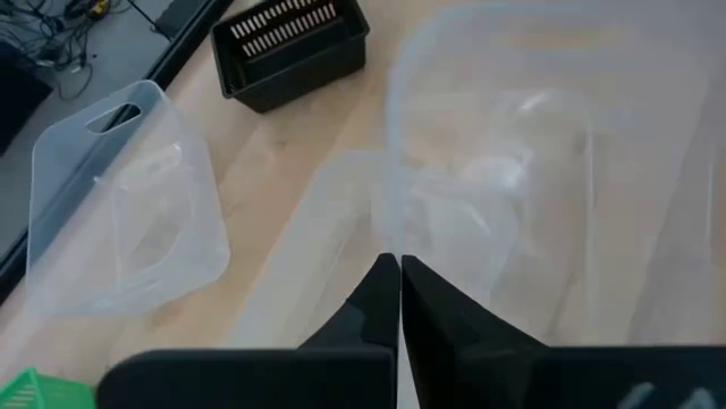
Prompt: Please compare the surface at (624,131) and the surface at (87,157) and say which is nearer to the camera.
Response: The surface at (624,131).

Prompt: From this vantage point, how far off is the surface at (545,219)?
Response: 29.1 cm.

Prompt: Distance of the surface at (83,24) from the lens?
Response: 219.8 cm.

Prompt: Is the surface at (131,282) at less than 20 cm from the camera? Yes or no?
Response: No.

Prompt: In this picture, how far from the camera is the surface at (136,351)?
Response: 34.2 cm.

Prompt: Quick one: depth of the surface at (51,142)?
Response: 35.8 cm.

